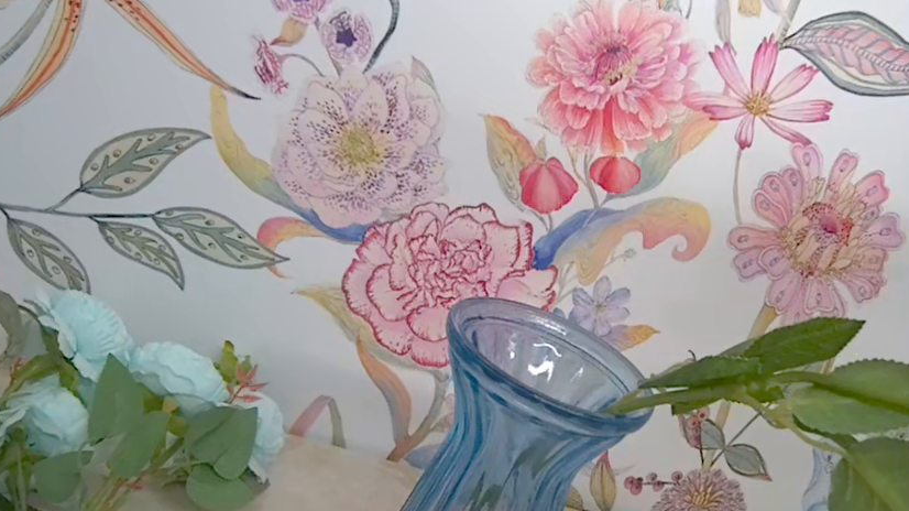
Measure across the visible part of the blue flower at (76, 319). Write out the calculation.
Physical size ≈ 4.6 cm
Endpoints: (54, 294), (110, 357)
Apparent size = √((110 - 54)² + (357 - 294)²) = 84 px
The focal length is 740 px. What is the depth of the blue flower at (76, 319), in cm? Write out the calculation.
Depth = focal length · physical size / apparent size = 740 · 4.6 / 84 = 40.5 cm
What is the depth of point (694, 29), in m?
0.53
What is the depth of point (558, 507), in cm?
33.9
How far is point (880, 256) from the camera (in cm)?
62.5
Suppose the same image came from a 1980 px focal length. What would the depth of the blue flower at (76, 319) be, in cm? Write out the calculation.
Depth = focal length · physical size / apparent size = 1980 · 4.6 / 84 = 108.4 cm
